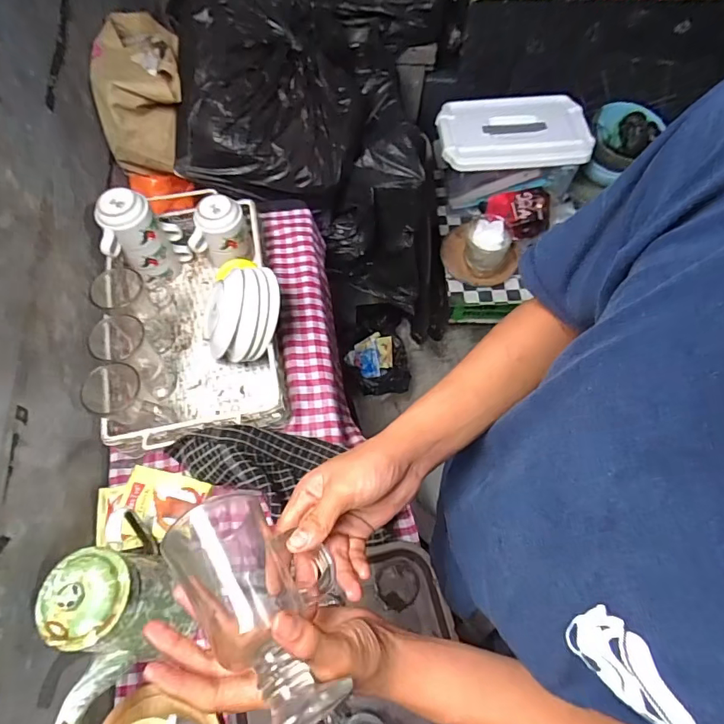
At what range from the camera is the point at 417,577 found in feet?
2.155

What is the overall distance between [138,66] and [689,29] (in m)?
1.412

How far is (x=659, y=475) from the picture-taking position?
0.744ft

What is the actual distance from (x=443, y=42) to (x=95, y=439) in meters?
1.371

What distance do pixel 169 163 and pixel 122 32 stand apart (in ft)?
1.062

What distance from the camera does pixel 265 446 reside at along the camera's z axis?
25.43 inches

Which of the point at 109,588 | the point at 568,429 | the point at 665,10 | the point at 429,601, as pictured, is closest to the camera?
the point at 568,429

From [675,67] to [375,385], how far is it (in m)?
1.274

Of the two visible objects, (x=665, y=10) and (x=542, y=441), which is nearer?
(x=542, y=441)

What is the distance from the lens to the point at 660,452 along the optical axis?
22.7cm

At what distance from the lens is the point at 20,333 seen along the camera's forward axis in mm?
567

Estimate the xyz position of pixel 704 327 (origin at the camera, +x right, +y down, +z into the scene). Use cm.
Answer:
(16.1, -1.6, 21.6)

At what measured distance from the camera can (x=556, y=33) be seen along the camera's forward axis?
1.296 metres

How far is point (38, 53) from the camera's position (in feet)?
2.368

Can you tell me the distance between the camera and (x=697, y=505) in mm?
207

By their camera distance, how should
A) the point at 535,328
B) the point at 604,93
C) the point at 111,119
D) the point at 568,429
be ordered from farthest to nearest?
the point at 604,93 > the point at 111,119 > the point at 535,328 > the point at 568,429

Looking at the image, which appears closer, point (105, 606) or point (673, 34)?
point (105, 606)

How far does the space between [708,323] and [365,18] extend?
1.377m

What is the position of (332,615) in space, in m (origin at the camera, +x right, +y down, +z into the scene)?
(-0.022, 0.194, 0.353)

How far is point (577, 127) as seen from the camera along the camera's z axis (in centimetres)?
127.3

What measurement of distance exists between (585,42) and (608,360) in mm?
1445

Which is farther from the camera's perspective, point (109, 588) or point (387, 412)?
point (387, 412)

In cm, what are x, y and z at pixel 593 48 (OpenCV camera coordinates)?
(64.7, -87.6, 128.8)
